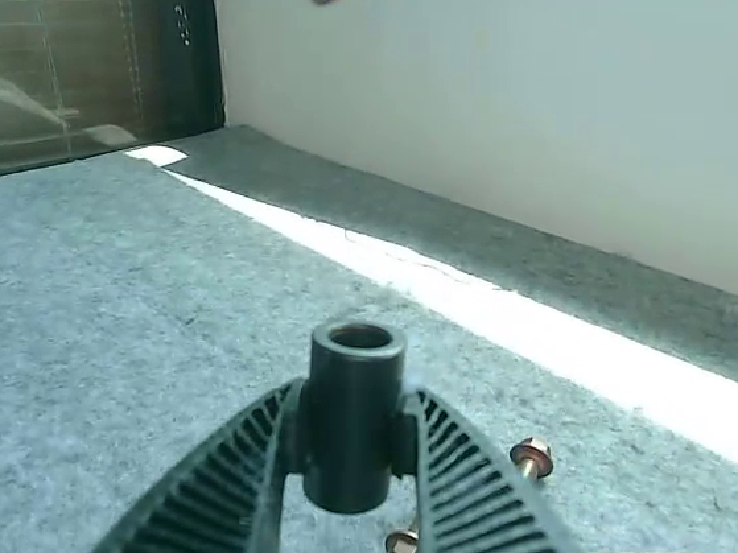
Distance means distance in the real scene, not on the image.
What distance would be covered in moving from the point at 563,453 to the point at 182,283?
0.284 m

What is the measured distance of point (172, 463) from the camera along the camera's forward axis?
0.287 m

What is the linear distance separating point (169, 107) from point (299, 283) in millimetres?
407

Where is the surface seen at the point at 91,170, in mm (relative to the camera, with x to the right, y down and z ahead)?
(-290, -111, 633)

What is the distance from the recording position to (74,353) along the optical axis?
1.185ft

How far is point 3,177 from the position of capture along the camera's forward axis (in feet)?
2.008

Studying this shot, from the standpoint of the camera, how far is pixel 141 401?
12.75 inches

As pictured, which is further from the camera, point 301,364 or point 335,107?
point 335,107

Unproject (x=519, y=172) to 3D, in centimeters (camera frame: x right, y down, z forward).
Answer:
(13.3, -9.2, 52.3)

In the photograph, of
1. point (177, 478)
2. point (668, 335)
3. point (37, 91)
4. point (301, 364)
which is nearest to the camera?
point (177, 478)

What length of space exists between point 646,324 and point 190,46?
597 mm

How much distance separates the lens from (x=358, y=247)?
49.2cm

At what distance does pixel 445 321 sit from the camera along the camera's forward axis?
0.398m

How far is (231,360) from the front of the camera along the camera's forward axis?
0.357m

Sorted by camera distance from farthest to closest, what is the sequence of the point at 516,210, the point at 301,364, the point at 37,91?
1. the point at 37,91
2. the point at 516,210
3. the point at 301,364

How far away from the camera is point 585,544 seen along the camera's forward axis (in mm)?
251

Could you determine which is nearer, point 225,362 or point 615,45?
point 225,362

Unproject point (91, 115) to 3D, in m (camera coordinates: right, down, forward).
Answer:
(-0.311, -0.181, 0.678)

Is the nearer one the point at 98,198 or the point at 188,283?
the point at 188,283

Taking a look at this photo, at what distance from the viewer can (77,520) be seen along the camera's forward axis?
259 millimetres

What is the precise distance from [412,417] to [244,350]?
0.866 feet

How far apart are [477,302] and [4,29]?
533 mm

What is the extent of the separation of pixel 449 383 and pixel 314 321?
0.103 m
